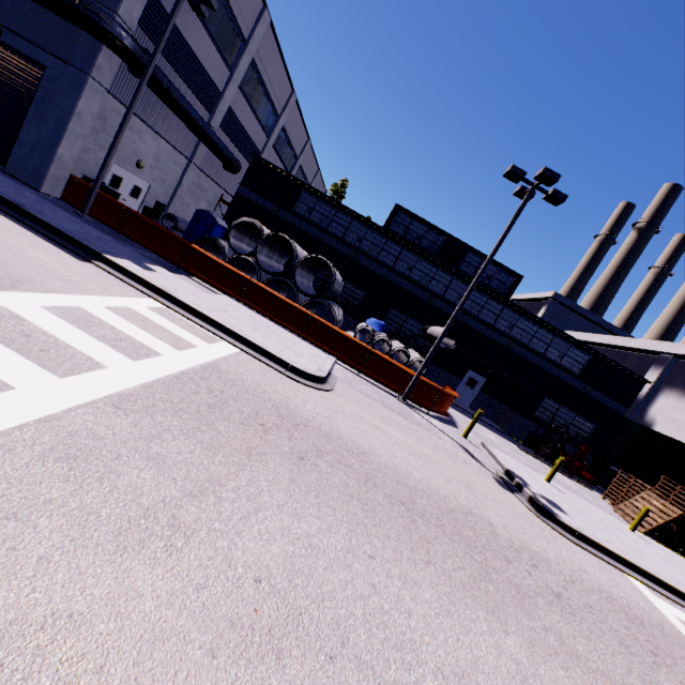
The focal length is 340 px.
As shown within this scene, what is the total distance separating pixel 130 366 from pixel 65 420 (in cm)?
187

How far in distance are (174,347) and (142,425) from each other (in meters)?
3.17

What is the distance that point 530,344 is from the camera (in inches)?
905

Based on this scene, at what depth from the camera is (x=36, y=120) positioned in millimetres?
14070

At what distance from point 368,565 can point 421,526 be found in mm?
1927

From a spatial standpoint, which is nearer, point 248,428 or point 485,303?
point 248,428

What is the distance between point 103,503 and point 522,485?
1192 centimetres

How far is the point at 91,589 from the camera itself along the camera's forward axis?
2.45m

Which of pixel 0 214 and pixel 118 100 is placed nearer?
pixel 0 214

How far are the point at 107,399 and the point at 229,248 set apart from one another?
1478cm

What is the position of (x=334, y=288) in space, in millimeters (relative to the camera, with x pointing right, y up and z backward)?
(-400, 2690, -17047)

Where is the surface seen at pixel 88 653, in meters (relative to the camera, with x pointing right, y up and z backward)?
(-1.58, -1.93, -2.12)

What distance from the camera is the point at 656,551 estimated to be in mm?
13055

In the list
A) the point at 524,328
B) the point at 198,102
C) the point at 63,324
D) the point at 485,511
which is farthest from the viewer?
the point at 524,328

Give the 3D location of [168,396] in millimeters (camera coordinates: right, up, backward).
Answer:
(-2706, -841, -5328)

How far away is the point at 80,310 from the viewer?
6.45 metres

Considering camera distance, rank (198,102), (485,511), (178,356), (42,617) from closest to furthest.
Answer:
(42,617)
(178,356)
(485,511)
(198,102)

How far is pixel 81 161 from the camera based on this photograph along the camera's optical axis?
15312 mm

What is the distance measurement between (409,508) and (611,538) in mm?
9594

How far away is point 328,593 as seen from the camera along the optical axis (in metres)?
3.51

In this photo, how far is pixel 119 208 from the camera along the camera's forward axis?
1480 centimetres

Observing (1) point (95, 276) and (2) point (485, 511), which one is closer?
(2) point (485, 511)

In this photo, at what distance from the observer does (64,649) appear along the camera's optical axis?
2088 mm
